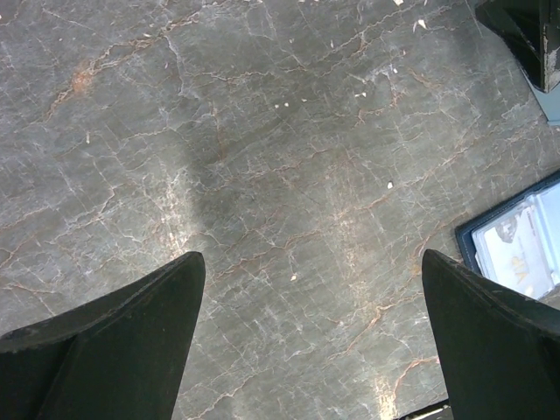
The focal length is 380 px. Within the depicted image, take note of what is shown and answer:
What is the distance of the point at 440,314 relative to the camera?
121mm

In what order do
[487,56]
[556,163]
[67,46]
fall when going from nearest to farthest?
1. [67,46]
2. [487,56]
3. [556,163]

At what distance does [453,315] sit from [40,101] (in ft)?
0.893

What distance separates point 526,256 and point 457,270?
26.6 centimetres

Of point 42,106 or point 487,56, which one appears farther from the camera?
point 487,56

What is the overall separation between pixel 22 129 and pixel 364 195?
0.784ft

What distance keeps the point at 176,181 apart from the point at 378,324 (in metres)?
0.201

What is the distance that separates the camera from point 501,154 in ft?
1.017

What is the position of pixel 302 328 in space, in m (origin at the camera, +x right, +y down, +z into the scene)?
(0.019, 0.097, 0.308)

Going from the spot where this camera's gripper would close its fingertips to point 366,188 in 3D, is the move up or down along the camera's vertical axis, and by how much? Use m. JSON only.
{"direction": "up", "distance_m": 0.036}

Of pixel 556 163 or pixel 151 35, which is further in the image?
pixel 556 163

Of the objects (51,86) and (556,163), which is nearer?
(51,86)

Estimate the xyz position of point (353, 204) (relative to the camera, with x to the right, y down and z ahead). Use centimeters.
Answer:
(5.9, -0.4, 29.7)

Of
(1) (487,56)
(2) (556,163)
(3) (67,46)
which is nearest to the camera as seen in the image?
(3) (67,46)

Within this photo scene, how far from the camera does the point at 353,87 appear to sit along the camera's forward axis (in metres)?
0.283

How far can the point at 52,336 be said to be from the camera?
2.93 inches

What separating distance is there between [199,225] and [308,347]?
0.134 metres

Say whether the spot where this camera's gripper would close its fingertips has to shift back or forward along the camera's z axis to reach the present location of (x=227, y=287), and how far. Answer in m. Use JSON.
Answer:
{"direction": "forward", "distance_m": 0.145}

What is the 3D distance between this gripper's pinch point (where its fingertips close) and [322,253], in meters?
0.154

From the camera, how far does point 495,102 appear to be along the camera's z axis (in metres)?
0.302

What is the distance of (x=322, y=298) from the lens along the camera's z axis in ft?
1.005

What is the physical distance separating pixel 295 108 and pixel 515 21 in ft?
0.488

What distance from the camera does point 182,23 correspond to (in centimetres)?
26.1

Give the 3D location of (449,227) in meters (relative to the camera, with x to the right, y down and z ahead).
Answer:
(0.146, 0.015, 0.313)

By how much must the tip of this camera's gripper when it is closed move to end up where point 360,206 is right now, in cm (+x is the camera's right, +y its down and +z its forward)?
(5.2, -2.2, 15.0)

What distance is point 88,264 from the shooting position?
0.277 metres

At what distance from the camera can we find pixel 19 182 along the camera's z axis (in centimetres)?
26.3
